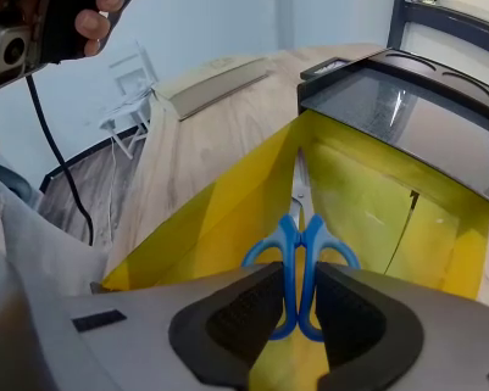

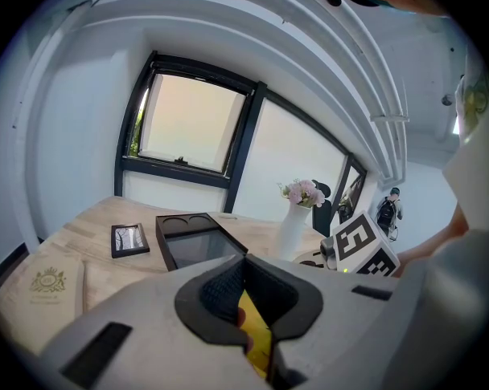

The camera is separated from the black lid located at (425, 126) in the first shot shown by 0.107 m.
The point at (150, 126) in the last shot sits 0.787 m from the camera.
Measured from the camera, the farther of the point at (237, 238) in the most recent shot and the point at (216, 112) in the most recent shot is the point at (216, 112) in the most recent shot.
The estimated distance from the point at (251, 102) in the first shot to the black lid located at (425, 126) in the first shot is 0.267 m.
